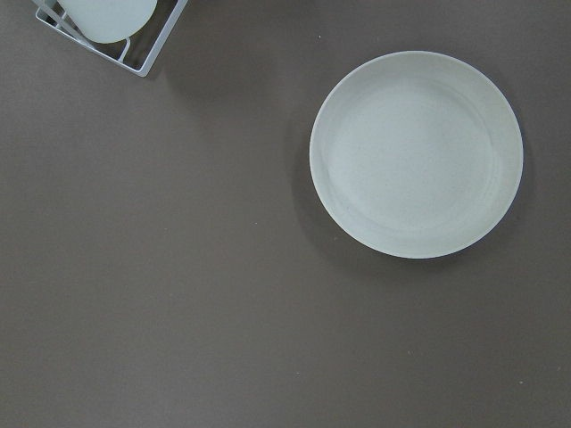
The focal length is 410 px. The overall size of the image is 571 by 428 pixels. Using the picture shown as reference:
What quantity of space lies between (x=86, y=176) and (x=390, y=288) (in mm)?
333

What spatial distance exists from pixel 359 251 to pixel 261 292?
10.6 cm

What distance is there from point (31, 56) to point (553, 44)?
1.789 ft

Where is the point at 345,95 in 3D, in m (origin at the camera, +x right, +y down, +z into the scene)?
(0.059, -0.120, 0.413)

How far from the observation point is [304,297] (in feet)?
1.367

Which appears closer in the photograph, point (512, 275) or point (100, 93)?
point (512, 275)

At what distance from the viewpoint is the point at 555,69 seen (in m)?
0.415

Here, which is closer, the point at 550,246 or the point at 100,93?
the point at 550,246

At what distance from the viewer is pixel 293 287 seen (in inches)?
16.45

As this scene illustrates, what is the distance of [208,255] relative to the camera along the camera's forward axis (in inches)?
16.70

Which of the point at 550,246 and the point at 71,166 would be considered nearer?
the point at 550,246

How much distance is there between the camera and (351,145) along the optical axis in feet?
1.378

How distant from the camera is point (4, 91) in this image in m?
0.445

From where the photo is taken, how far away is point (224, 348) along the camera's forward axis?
0.418 m

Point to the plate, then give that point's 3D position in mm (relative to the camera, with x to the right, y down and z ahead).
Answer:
(416, 152), at (131, -64, 416)

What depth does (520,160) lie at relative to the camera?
39.1cm

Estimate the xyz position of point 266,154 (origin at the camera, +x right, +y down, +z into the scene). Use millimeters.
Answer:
(-20, -64, 428)

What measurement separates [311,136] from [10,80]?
0.333m
